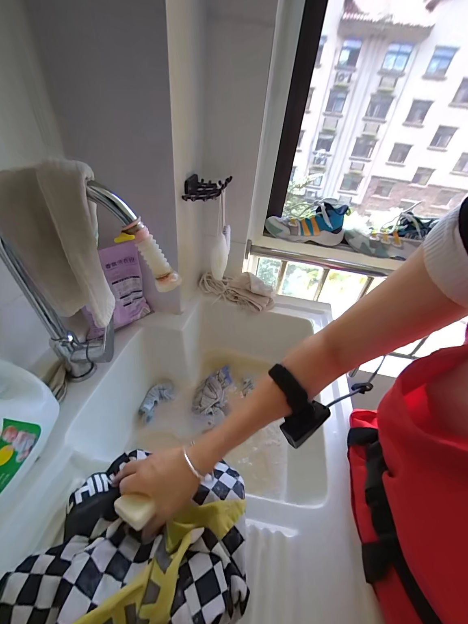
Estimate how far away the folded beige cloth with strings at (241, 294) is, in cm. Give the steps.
Endpoints: (200, 276), (274, 302)
Real size ≈ 23.3 cm
Size in pixels = √((274 − 200)² + (302 − 276)²) = 78 px
Focal length ≈ 240 px
Depth = focal length × real size / size in pixels = 240 × 23.3 / 78 = 71.7 cm
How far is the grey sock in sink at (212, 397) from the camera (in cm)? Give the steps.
Endpoints: (219, 368), (210, 428)
Real size ≈ 16.6 cm
Size in pixels = √((219 − 210)² + (428 − 368)²) = 61 px
Depth = focal length × real size / size in pixels = 240 × 16.6 / 61 = 65.3 cm
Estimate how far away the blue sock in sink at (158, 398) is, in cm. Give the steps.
Endpoints: (138, 416), (172, 382)
Real size ≈ 12.1 cm
Size in pixels = √((172 − 138)² + (416 − 382)²) = 48 px
Depth = focal length × real size / size in pixels = 240 × 12.1 / 48 = 60.5 cm
